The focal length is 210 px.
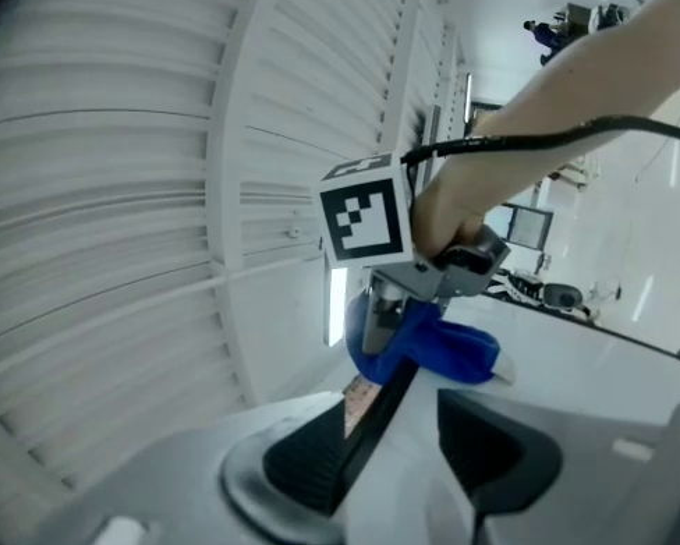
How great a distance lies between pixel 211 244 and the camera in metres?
1.077

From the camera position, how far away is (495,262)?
142 millimetres

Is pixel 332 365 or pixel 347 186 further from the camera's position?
pixel 332 365

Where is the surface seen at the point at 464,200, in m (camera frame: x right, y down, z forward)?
(0.090, -0.057, 0.135)

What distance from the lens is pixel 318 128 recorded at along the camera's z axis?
141.0 centimetres

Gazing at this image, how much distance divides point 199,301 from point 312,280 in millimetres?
890

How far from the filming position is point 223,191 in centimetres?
95.0

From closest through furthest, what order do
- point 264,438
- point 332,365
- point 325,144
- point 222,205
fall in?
point 264,438
point 222,205
point 325,144
point 332,365

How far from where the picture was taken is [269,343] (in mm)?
1513

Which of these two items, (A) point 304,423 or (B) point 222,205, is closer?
(A) point 304,423

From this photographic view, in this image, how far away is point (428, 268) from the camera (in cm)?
15.7

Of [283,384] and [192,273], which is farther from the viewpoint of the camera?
[283,384]

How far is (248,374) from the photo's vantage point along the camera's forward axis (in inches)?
50.46

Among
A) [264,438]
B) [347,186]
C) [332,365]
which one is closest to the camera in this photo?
[264,438]

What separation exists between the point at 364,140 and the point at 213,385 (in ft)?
7.473

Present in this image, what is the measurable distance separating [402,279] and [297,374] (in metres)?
1.903

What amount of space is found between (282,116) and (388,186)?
1.420 meters

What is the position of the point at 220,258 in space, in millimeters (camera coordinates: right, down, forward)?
(-624, -80, 1070)

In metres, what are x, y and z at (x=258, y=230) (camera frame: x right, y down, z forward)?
(-0.504, -0.259, 1.293)

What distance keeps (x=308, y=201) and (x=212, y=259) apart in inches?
31.27

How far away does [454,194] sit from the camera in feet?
0.447

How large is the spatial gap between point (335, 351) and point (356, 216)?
222.3cm

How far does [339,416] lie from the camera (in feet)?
0.260
